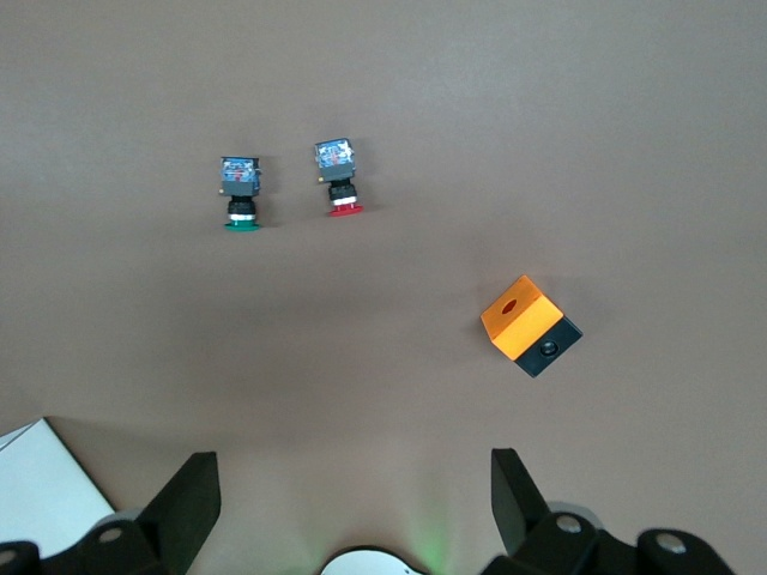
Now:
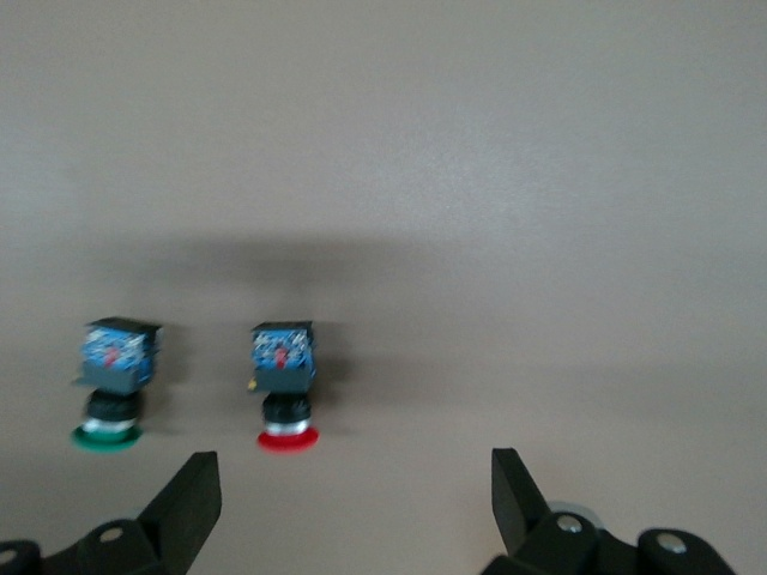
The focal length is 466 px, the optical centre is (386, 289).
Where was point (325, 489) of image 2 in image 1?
[374, 245]
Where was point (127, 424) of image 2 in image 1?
[253, 216]
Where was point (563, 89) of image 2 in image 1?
out of view
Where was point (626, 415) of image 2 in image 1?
[553, 168]
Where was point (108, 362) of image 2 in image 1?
[238, 177]
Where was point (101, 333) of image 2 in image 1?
[229, 161]
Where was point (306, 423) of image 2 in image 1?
[356, 197]
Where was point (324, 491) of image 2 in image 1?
[373, 246]
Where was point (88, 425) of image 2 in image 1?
[232, 218]
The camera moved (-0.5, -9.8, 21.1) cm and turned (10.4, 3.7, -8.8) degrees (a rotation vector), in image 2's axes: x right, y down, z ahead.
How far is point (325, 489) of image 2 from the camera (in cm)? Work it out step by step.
Match in image 1: (374, 245)
Lens distortion: small
With the camera's turn undone = (374, 245) rotated by (-10.4, -3.7, 8.8) degrees = (344, 326)
Shift in y = 326 - 489 = -163 px
Pixels from centre = 326 - 289 = 37 px
Depth = (focal length * move down - pixels from centre * move ahead) / shift = (466 * (-9.8) - 37 * 21.1) / (-163) = (-4566.8 - 780.7) / (-163) = -5347.5 / (-163) = 32.8 cm
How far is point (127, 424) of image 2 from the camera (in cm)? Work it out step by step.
Match in image 1: (253, 216)
Lens distortion: small
With the camera's turn undone = (253, 216) rotated by (-10.4, -3.7, 8.8) degrees = (229, 278)
Shift in y = 278 - 424 = -146 px
Pixels from centre = 278 - 289 = -11 px
Depth = (focal length * move down - pixels from centre * move ahead) / shift = (466 * (-9.8) - (-11) * 21.1) / (-146) = (-4566.8 - (-232.1)) / (-146) = -4334.7 / (-146) = 29.7 cm
